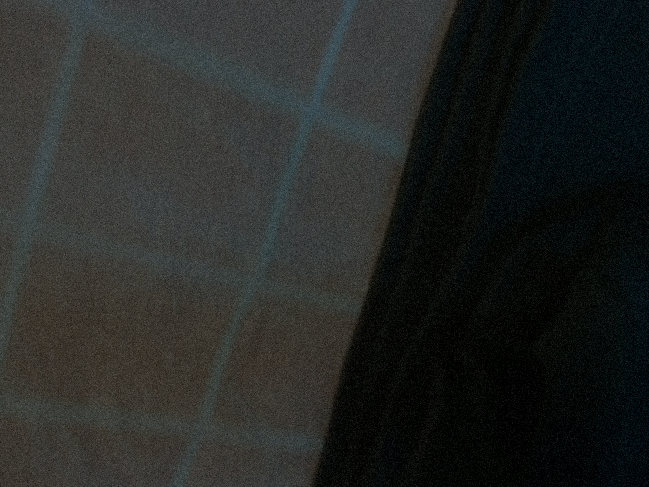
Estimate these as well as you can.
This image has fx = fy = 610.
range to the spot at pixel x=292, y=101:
13.3 cm
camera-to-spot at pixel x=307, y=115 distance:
13.5 cm
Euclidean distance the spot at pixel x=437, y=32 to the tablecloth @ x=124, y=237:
8.2 cm
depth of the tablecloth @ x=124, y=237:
13.1 cm
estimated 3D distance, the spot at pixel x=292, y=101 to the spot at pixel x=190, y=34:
2.4 cm
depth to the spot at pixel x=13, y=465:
14.1 cm
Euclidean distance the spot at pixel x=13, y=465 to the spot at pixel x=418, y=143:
11.8 cm
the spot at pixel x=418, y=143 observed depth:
14.4 cm
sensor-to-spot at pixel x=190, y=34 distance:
12.1 cm
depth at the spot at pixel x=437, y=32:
13.7 cm
